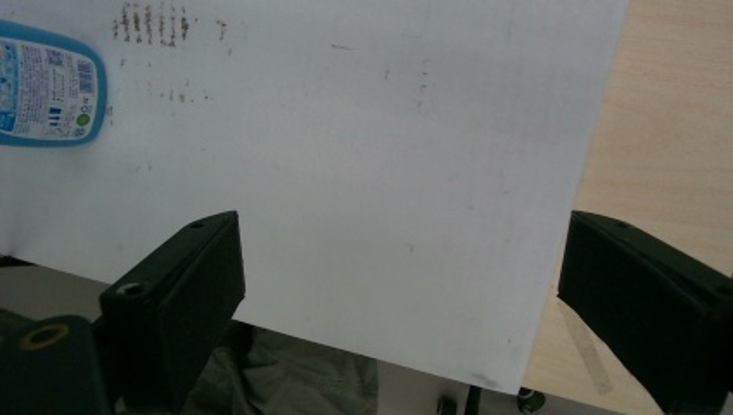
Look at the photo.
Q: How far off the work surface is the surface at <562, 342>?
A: 0.000 m
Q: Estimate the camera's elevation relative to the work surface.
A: 0.297 m
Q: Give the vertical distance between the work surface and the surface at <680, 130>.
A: 0.000 m
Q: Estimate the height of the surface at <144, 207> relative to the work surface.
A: 0.021 m
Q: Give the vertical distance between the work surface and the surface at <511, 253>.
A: 0.019 m
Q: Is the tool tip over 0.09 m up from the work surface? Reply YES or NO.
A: YES
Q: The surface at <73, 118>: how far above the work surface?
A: 0.050 m
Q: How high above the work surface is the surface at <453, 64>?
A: 0.018 m
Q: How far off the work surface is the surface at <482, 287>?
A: 0.019 m
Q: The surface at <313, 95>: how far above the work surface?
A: 0.019 m
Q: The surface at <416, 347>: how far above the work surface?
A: 0.021 m
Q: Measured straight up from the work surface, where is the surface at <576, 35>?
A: 0.016 m
